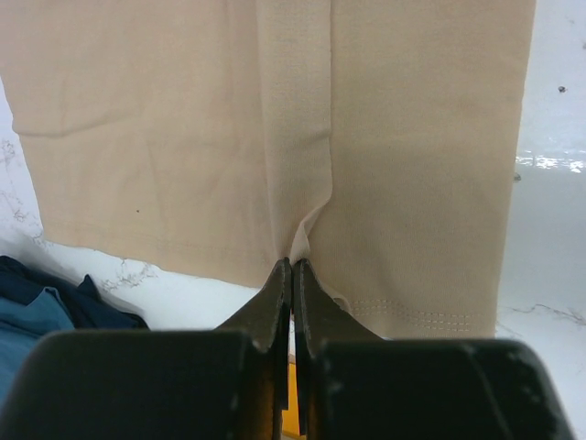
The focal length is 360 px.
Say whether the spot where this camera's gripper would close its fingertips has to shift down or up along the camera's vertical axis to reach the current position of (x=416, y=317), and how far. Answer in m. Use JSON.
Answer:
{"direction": "down", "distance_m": 0.030}

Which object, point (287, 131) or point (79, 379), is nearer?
point (79, 379)

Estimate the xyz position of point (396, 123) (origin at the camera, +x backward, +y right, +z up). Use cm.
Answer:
(-16.2, 4.5, 4.4)

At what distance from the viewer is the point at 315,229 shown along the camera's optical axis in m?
0.192

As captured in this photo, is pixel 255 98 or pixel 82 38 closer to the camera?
pixel 255 98

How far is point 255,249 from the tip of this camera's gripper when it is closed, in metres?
0.081

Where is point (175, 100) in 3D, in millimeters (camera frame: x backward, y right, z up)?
(-216, -74, 73)

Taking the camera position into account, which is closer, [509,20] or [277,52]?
[509,20]

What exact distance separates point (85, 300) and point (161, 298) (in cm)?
7.9

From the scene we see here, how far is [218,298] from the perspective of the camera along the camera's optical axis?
25.7 cm

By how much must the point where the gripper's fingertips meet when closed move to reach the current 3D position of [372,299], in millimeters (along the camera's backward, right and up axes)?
(-39, 40, -22)

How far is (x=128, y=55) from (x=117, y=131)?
0.052 m

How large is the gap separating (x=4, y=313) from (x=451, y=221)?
373 millimetres

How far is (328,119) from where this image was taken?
17.4cm

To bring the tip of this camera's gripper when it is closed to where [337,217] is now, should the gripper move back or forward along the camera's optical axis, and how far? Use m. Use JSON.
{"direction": "forward", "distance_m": 0.037}

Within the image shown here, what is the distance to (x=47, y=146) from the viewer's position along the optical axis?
11.44 inches

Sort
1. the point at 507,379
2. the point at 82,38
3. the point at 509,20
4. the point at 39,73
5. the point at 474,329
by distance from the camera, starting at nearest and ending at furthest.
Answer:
the point at 507,379 < the point at 509,20 < the point at 474,329 < the point at 82,38 < the point at 39,73

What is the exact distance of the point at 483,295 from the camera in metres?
0.168

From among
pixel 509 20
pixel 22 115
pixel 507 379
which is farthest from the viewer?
pixel 22 115

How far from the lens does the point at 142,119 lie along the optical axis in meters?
0.233

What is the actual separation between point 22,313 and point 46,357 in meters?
0.362

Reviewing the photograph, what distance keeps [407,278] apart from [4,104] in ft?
1.145

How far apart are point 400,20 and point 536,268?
0.401ft

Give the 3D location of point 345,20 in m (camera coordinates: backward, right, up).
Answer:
(-0.159, 0.021, 0.090)

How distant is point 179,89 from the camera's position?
0.696 feet

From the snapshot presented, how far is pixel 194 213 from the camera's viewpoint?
23.9 centimetres

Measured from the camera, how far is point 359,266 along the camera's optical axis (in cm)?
18.7
